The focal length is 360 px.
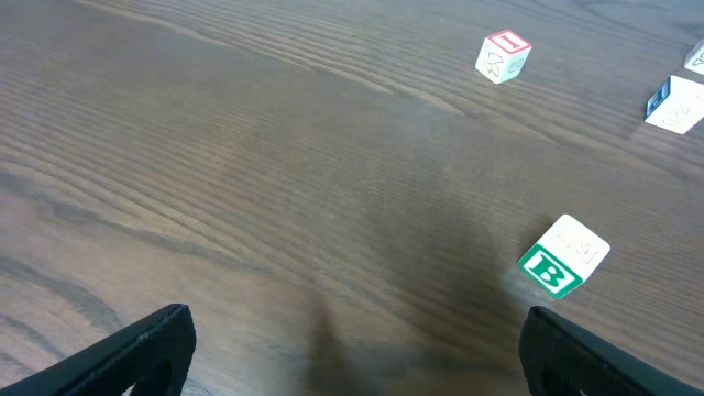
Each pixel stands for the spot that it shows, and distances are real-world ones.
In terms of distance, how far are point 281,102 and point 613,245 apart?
0.850 feet

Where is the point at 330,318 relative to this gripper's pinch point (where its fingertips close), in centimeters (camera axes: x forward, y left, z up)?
(9.9, 1.2, -3.2)

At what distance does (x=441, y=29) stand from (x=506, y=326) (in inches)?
11.63

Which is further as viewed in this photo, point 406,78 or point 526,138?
point 406,78

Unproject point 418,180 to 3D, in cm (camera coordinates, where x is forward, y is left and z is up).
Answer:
(25.1, -4.5, 1.2)

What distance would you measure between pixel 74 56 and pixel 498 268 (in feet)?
1.260

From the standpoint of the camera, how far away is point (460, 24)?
1.216 feet

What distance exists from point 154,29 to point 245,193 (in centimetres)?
22.3

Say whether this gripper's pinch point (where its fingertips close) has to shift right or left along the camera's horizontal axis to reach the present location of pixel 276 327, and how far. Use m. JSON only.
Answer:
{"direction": "left", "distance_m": 0.041}

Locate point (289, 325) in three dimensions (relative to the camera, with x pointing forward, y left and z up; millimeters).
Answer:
(192, 35, -68)

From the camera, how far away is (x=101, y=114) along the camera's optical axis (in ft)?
0.893

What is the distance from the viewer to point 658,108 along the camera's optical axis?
286mm

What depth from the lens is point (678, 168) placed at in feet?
0.887

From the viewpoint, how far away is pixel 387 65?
324mm

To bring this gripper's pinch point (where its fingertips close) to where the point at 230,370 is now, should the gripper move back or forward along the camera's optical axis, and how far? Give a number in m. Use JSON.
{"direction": "forward", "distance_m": 0.083}

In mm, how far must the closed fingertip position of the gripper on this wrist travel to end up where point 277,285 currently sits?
117

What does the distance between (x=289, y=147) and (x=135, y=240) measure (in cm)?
11.6

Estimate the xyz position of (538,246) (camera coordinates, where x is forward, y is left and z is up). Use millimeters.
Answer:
(197, -102, -27)

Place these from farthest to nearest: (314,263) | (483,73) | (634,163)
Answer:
(483,73), (634,163), (314,263)

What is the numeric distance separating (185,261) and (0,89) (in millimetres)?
232

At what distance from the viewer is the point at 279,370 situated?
0.587 feet

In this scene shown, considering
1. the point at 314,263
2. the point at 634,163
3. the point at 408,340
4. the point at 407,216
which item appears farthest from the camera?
the point at 634,163

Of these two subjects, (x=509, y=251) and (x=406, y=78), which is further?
(x=406, y=78)

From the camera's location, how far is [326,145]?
0.871ft

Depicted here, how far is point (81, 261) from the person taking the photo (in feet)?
0.675

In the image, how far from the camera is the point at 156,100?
284mm

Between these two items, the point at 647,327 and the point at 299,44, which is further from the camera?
the point at 299,44
